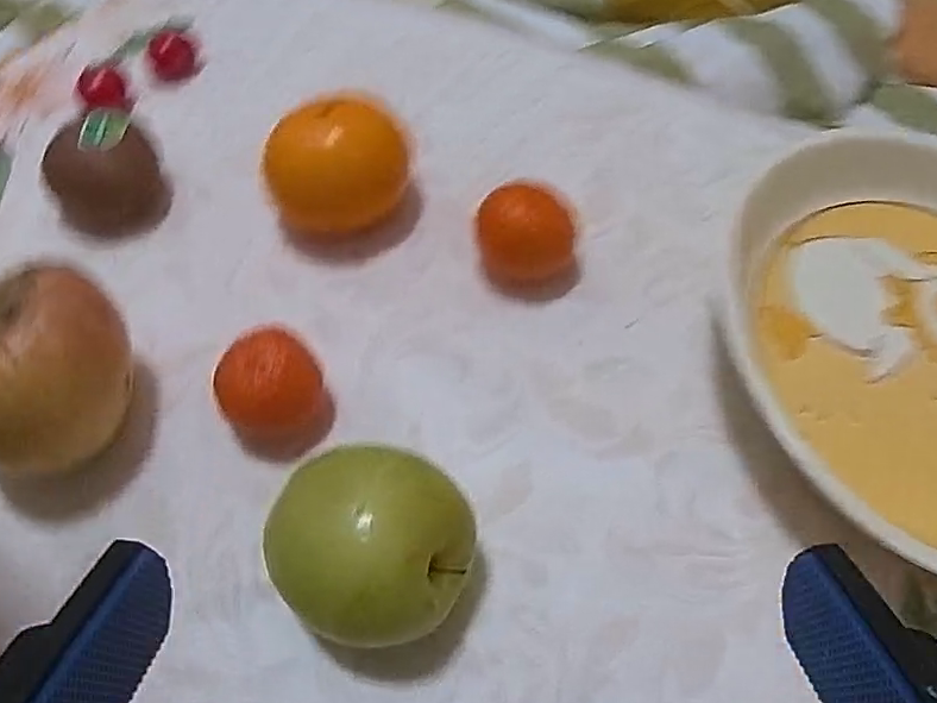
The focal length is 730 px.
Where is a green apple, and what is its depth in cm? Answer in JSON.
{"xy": [366, 534], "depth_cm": 16.5}
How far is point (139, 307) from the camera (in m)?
0.27
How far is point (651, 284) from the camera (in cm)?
26.5
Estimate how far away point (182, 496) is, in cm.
22.1
